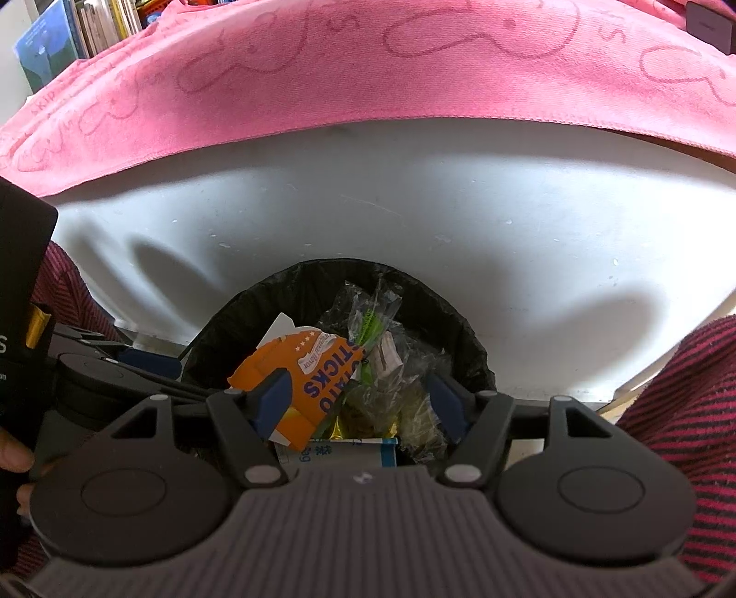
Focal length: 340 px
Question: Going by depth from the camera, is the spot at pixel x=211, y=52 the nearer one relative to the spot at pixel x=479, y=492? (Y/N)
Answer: N

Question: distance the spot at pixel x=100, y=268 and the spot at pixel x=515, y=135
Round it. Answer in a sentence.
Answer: It's about 28 inches.

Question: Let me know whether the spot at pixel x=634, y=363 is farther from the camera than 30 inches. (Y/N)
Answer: N

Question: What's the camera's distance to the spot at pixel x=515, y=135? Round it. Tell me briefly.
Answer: Close to 8 inches.

